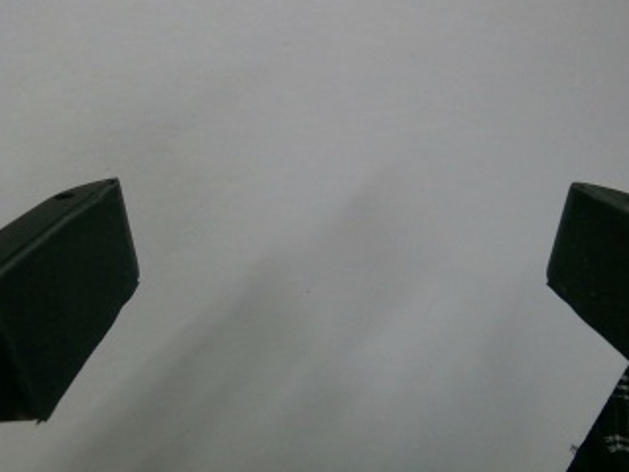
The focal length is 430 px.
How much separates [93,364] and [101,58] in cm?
11.7

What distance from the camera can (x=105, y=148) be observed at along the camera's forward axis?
6.05 inches

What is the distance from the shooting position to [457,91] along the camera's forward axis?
189mm

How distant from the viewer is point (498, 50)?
0.660 ft

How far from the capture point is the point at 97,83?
16.3 cm

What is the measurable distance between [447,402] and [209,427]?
0.249ft

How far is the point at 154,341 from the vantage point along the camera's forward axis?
132 millimetres

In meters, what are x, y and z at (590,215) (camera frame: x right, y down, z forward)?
(0.048, -0.004, 0.073)

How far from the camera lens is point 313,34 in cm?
18.8

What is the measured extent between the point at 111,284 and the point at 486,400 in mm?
124

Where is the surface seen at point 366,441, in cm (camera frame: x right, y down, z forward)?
(1.6, 6.3, 13.1)

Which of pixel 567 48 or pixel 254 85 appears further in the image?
pixel 567 48

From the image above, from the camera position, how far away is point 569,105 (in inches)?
7.73

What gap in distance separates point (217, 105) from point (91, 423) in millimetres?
118

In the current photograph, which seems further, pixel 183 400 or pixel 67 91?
pixel 67 91

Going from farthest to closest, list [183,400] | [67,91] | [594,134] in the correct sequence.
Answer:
[594,134], [67,91], [183,400]

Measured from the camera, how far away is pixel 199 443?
12.4 centimetres

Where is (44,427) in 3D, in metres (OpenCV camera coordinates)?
(-0.076, 0.054, 0.119)

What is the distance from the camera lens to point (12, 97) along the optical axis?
0.509 feet

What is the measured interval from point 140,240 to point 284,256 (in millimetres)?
49

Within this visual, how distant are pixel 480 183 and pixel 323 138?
0.219 feet

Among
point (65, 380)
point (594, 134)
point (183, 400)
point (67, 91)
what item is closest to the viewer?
point (65, 380)

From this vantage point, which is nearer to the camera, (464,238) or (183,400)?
(183,400)
